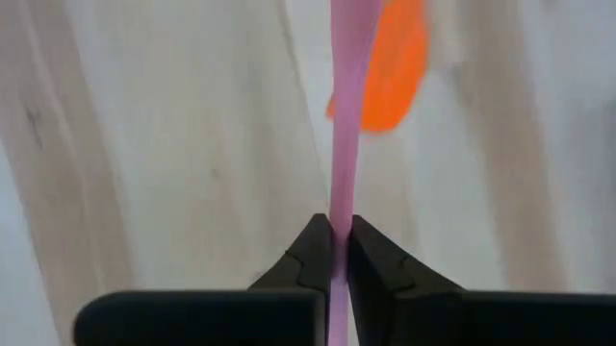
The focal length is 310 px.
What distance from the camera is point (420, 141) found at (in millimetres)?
161

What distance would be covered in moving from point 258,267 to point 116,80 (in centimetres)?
10.8

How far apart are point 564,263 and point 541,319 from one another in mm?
187

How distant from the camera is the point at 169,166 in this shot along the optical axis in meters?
0.144

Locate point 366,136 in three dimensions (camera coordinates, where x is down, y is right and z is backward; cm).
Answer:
(-1.9, 2.9, -15.6)

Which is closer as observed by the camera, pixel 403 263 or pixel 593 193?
pixel 403 263

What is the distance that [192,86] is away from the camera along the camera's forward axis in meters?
0.144

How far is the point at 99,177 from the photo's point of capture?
14.0 centimetres

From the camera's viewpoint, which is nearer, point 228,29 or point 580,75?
point 228,29

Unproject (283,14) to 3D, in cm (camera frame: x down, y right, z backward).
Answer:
(-7.7, -1.2, -14.9)

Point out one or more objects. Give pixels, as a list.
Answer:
- pink spatula [344,114]

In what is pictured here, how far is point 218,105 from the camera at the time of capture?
0.146m

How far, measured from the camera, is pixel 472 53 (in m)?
0.163

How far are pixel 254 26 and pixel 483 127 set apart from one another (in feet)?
0.422

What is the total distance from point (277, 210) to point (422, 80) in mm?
99

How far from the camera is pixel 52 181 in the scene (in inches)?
5.40

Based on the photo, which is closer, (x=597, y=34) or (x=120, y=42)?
(x=120, y=42)

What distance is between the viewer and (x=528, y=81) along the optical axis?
0.552 ft
